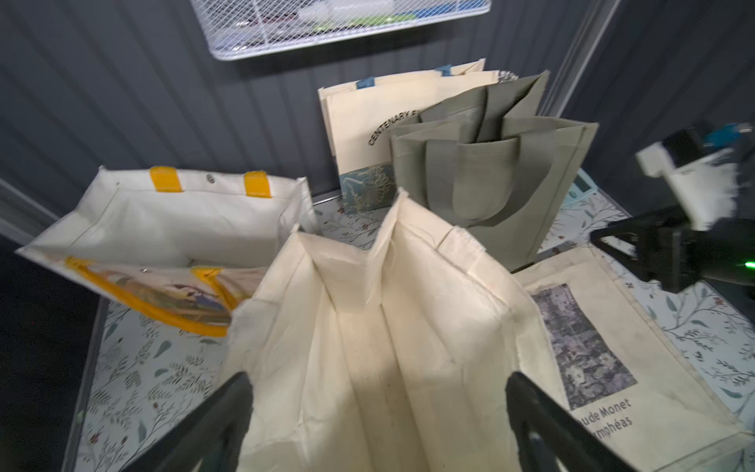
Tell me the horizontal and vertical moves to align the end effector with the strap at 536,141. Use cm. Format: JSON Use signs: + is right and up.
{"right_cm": 19.1, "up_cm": 3.9}

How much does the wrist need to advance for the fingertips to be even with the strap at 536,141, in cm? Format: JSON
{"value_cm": 26.9}

